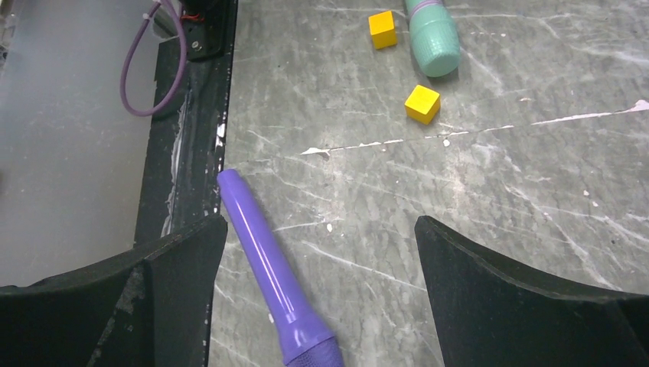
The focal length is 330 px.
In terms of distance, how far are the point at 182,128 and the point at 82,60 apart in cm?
28.1

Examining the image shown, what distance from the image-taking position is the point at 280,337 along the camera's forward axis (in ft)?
0.94

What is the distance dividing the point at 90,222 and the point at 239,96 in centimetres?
26.4

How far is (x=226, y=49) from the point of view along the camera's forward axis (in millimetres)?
450

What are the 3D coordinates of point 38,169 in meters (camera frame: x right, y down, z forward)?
(-0.450, -0.020, 0.506)

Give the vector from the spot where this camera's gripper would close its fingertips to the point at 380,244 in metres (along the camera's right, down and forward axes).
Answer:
(0.054, 0.041, 0.169)

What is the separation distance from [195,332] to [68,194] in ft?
1.57

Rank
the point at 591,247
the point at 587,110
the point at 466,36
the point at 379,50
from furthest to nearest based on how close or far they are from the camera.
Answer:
the point at 379,50
the point at 466,36
the point at 587,110
the point at 591,247

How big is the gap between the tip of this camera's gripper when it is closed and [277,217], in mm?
218

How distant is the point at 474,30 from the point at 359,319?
1.033ft

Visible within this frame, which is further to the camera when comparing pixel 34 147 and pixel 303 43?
pixel 34 147

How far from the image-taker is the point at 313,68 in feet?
1.31

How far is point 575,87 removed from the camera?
11.84 inches

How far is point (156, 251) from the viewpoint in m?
0.10

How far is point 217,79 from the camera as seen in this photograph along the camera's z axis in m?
0.44

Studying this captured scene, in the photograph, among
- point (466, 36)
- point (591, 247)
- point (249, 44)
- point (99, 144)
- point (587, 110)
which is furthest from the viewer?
point (99, 144)

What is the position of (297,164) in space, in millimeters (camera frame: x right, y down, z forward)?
(-37, -20, 370)

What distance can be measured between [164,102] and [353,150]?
0.859ft

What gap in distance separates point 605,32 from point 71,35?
0.77 meters

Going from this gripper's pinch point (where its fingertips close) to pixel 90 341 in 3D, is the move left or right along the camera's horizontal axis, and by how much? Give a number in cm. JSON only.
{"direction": "left", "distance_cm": 4.4}

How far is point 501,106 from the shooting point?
317 millimetres

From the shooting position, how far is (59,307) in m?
0.06

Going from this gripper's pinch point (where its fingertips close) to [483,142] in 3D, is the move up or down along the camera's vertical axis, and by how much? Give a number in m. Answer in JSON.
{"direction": "up", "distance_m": 0.056}

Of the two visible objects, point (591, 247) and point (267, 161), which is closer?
point (591, 247)

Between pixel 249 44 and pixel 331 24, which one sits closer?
pixel 331 24

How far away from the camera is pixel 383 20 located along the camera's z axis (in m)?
0.35

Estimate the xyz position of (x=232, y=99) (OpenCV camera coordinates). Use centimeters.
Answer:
(-12.6, -10.5, 42.5)
